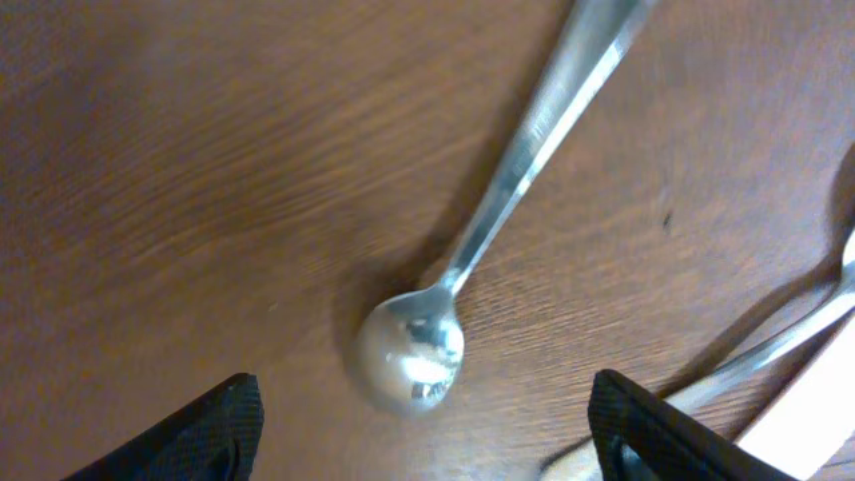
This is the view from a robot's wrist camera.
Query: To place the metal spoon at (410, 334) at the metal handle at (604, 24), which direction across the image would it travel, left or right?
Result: Right
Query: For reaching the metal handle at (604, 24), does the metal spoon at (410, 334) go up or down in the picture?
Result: Up
